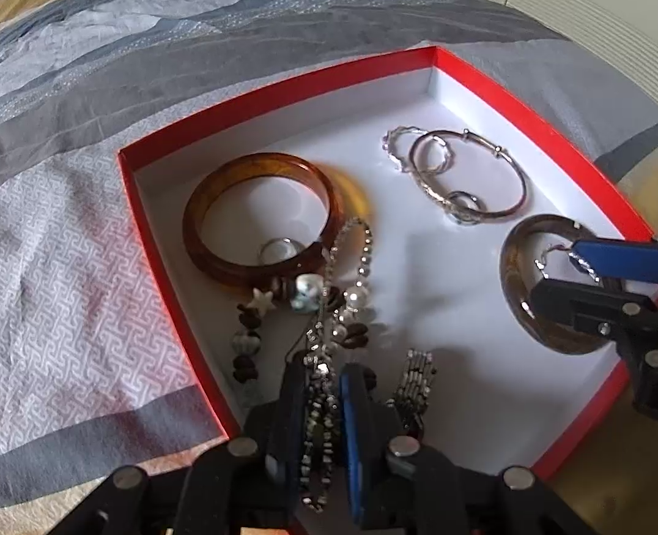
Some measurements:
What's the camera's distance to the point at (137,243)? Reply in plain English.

Depth: 16.6 cm.

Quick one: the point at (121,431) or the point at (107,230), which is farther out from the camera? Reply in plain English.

The point at (107,230), it's more distant.

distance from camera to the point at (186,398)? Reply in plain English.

The depth is 12.9 cm.

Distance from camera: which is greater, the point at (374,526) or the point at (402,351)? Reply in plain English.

The point at (402,351) lies farther out.

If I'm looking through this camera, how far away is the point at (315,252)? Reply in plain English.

Estimated at 15.4 cm.

